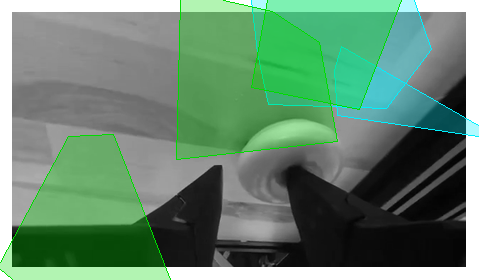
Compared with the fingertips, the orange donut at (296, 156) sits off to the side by 1.5 centimetres right.
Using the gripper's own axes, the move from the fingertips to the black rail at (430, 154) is 9.7 centimetres right, 0.3 centimetres up and 2.0 centimetres forward.
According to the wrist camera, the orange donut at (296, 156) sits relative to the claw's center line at 1.3 centimetres up.
